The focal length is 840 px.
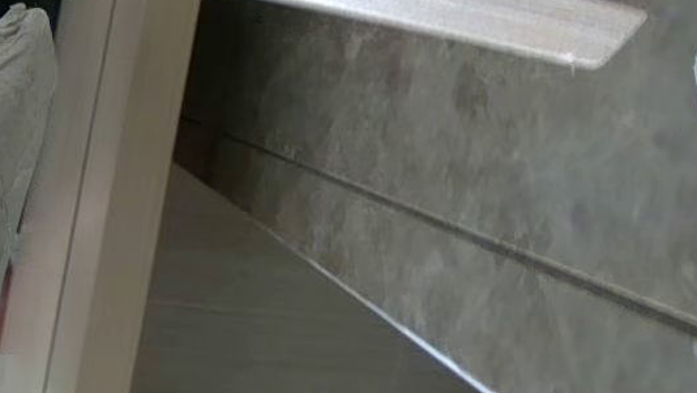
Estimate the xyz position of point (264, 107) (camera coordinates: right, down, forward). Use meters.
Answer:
(-0.076, -0.080, 0.745)

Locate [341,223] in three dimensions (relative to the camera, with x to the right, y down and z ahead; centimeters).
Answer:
(-0.5, 1.6, 54.2)

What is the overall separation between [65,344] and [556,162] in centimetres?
50.2

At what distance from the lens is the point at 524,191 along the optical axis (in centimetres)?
36.3

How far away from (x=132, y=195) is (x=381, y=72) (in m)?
0.228

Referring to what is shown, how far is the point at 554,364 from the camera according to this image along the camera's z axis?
33.3 centimetres

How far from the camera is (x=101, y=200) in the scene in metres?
0.659

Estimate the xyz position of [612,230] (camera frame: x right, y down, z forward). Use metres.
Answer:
(0.095, 0.011, 0.309)

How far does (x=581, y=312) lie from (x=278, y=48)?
46.5 cm

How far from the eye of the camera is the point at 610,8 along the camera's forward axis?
18.5 cm

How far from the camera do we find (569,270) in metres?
0.330

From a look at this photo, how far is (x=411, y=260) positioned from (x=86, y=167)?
398 mm

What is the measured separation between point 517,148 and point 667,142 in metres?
0.089

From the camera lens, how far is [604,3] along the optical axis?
184mm

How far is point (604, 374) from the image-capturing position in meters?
0.306

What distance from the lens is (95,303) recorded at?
25.03 inches

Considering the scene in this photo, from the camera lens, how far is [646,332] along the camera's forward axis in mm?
290

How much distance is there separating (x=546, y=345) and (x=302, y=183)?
312mm
